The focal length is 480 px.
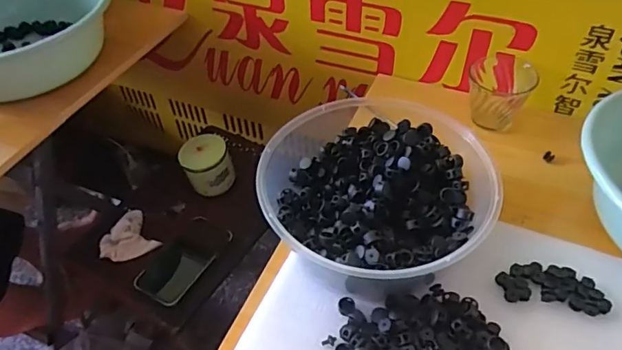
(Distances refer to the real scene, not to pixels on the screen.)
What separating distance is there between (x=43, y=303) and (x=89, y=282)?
159 mm

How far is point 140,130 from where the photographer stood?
167.4cm

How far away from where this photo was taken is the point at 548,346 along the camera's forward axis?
1.529ft

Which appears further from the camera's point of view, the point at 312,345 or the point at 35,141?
the point at 35,141

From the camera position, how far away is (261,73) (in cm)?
96.2

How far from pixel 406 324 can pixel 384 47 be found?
1.527 ft

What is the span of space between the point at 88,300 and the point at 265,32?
0.749 m

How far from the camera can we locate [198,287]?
77.7cm

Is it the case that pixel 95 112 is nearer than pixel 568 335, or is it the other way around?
pixel 568 335

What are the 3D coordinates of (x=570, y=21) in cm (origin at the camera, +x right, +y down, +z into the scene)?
(35.1, -20.9, 65.3)

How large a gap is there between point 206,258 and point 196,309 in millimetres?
95

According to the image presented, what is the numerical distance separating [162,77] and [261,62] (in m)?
0.528

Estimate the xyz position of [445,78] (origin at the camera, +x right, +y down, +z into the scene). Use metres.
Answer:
(0.214, -0.153, 0.765)

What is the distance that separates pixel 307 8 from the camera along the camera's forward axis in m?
0.792

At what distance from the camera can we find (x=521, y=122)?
71.8 cm

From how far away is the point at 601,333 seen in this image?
471 millimetres

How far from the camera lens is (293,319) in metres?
0.496

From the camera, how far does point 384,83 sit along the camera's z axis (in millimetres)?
785

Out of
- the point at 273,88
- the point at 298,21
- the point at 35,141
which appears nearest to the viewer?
the point at 35,141

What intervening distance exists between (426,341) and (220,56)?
716mm

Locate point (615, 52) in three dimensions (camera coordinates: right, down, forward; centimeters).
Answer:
(39.5, -15.9, 62.4)

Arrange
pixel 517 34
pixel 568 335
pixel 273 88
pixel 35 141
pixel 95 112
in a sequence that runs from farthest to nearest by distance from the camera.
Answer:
pixel 95 112
pixel 273 88
pixel 35 141
pixel 517 34
pixel 568 335

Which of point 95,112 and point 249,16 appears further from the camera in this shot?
point 95,112
